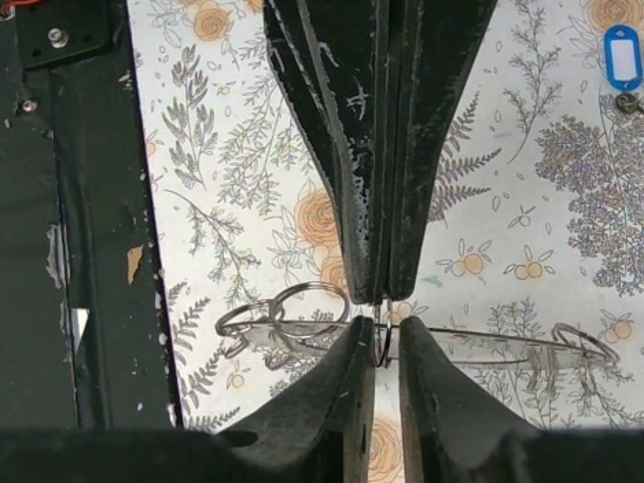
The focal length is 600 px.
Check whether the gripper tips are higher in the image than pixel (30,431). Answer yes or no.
yes
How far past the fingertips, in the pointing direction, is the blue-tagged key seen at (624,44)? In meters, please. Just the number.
0.273
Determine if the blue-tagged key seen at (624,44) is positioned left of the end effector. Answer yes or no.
no
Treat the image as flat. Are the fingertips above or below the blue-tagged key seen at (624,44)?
below
